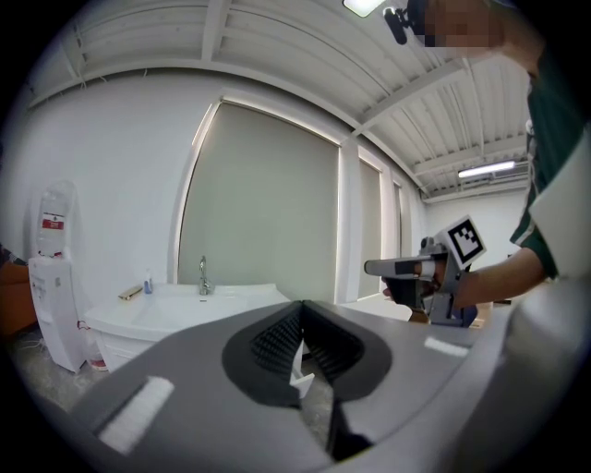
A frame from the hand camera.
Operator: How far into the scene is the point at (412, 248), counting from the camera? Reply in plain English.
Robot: Depth: 2326 mm.
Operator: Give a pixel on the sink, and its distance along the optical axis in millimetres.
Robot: (185, 301), 627 mm
